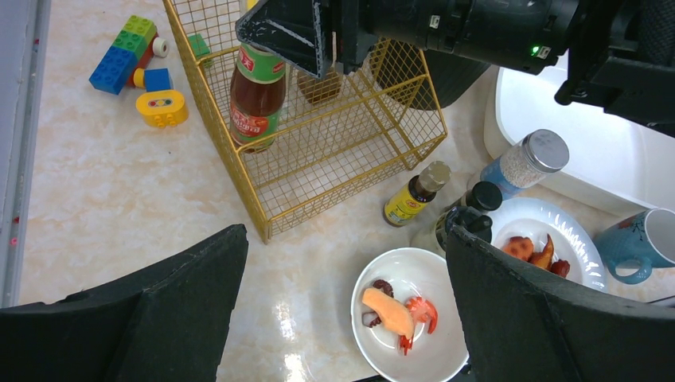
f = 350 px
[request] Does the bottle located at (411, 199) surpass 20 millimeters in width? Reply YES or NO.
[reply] YES
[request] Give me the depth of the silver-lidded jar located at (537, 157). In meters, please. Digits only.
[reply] 0.420
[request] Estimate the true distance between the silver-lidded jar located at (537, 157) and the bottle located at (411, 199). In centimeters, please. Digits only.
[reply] 16.4
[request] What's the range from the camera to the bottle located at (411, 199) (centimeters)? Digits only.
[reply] 42.5
